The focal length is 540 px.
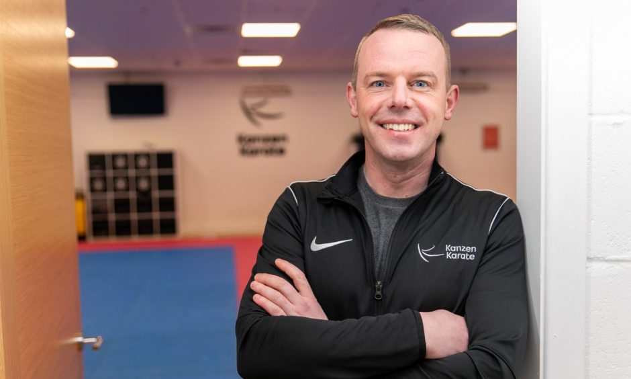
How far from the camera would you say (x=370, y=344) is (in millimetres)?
1317

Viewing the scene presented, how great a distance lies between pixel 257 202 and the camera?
430 inches

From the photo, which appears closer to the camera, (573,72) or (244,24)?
(573,72)

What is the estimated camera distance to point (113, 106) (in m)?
10.3

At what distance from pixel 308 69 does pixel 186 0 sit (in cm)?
529

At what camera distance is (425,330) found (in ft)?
4.38

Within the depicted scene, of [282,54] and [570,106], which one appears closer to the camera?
[570,106]

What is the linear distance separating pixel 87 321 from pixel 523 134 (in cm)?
491

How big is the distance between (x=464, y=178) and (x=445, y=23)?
4.91 metres

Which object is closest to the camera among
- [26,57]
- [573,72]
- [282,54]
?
[573,72]

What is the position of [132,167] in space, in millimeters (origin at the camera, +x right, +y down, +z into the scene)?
(-3416, -407, 10156)

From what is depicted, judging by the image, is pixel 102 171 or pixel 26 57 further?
pixel 102 171

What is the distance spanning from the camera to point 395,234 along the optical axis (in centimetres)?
151

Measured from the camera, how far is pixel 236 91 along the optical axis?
1068 centimetres

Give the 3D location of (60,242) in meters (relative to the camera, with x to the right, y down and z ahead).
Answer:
(-0.89, 0.19, 1.91)

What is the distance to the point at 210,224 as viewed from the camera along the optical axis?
1084 cm

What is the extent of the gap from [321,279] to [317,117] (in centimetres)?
956

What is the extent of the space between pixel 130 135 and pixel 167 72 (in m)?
1.40

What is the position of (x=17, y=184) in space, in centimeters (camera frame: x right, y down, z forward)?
(-78, -1, 143)

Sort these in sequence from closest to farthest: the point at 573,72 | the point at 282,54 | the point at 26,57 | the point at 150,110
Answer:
the point at 573,72, the point at 26,57, the point at 282,54, the point at 150,110

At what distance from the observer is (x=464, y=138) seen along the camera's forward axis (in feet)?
36.5

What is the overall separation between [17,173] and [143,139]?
31.3 feet

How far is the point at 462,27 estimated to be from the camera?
6969 millimetres
